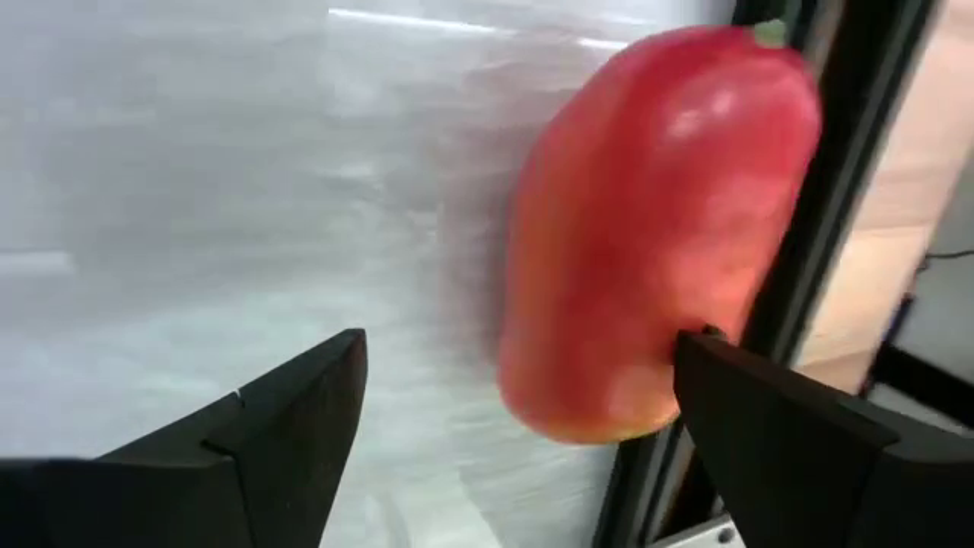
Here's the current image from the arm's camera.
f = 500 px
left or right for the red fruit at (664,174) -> The red fruit at (664,174)? right.
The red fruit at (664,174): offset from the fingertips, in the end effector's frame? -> Shift 1.0 inches to the right, 1.5 inches up and 0.3 inches forward.
